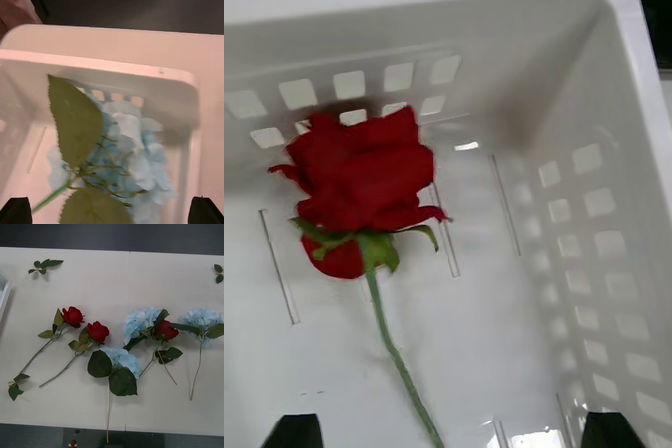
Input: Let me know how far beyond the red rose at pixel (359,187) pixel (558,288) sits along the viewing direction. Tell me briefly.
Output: About 3.1 in.
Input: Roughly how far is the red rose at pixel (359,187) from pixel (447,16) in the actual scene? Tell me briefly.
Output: Close to 3.4 in.
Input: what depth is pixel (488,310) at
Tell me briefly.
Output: 10.0 in from the camera.
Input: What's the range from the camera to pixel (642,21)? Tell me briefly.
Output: The depth is 6.9 in.
